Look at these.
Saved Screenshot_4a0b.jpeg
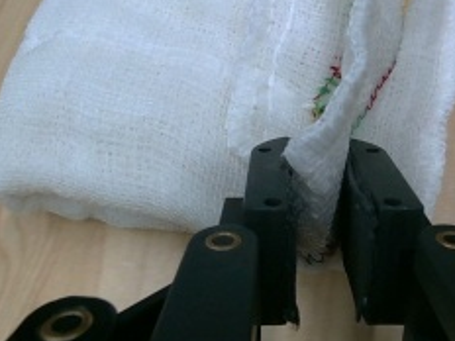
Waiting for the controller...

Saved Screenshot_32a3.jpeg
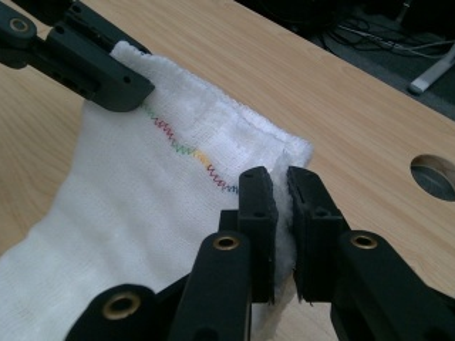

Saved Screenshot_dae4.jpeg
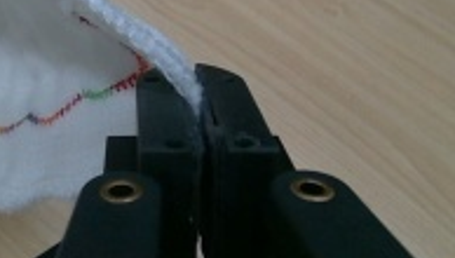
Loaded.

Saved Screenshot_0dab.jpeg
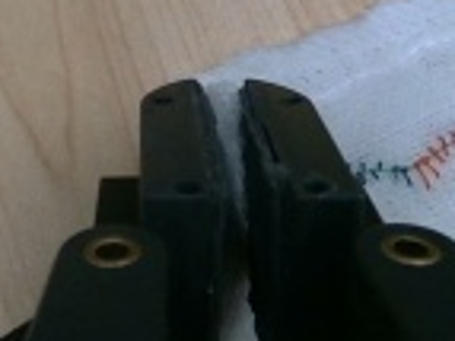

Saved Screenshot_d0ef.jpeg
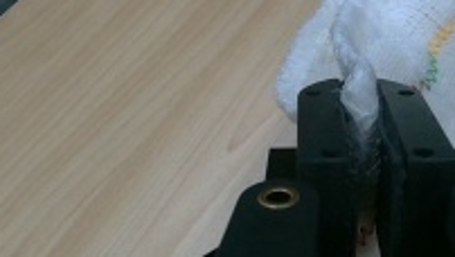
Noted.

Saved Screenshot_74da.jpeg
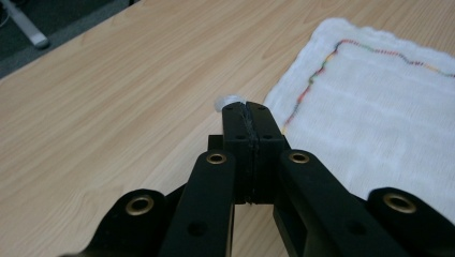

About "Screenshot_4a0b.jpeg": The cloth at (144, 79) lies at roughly 13 cm from the camera.
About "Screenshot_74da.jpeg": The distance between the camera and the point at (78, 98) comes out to 21 cm.
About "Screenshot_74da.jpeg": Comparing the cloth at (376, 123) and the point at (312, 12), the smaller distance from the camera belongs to the cloth at (376, 123).
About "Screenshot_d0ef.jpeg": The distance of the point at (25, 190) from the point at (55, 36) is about 10 cm.
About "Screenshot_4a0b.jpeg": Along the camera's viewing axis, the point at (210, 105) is 12 cm out.
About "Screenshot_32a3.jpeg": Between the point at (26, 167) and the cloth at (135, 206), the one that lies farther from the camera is the point at (26, 167).
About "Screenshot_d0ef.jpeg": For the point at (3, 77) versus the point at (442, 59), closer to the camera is the point at (442, 59).
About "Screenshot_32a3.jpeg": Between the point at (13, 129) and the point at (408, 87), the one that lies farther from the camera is the point at (408, 87).
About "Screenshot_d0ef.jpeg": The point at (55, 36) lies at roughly 30 cm from the camera.
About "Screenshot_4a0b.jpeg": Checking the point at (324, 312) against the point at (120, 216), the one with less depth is the point at (324, 312).
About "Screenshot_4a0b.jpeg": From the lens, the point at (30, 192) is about 13 cm away.
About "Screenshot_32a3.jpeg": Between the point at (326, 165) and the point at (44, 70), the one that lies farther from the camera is the point at (326, 165).
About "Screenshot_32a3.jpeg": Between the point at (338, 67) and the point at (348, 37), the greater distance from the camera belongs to the point at (348, 37).
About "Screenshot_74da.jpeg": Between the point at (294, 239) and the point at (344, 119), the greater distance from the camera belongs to the point at (344, 119).
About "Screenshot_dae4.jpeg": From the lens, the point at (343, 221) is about 7 cm away.
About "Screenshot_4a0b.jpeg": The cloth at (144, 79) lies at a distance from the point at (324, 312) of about 8 cm.
